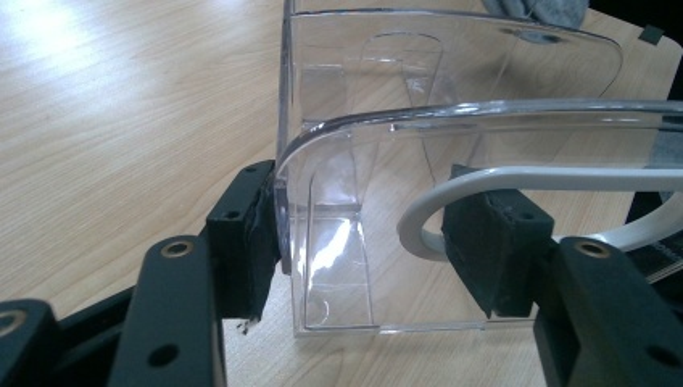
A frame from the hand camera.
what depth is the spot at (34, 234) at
About 196 millimeters
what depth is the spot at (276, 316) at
About 183 millimeters
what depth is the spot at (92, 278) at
About 185 millimeters
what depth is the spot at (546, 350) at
About 71 millimeters
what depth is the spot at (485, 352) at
About 182 millimeters
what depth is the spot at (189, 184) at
About 227 millimeters
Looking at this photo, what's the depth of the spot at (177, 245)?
About 77 millimeters
